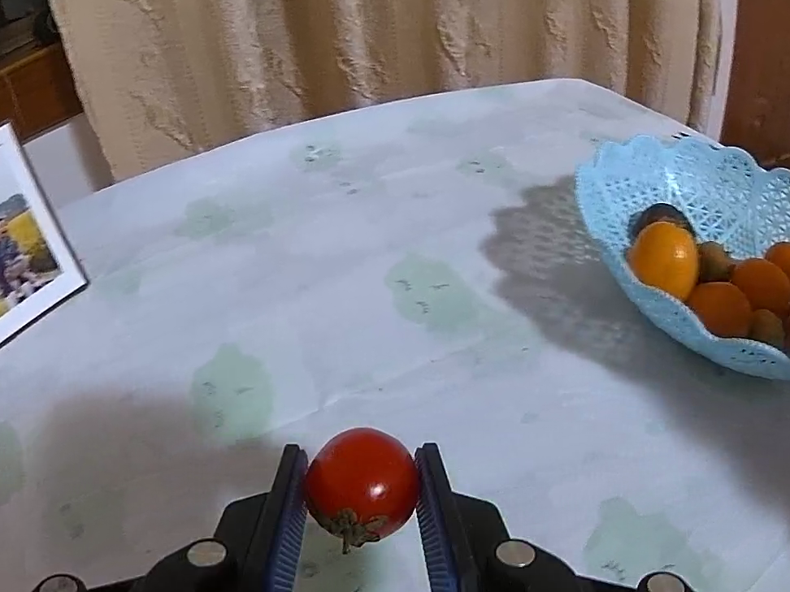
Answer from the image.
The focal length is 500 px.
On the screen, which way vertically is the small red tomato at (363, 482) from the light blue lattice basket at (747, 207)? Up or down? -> Down.
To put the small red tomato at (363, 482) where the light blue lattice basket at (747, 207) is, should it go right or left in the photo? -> Right.
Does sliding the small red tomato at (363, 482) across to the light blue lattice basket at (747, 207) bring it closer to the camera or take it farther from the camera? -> Farther.
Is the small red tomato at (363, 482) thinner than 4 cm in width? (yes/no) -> Yes.
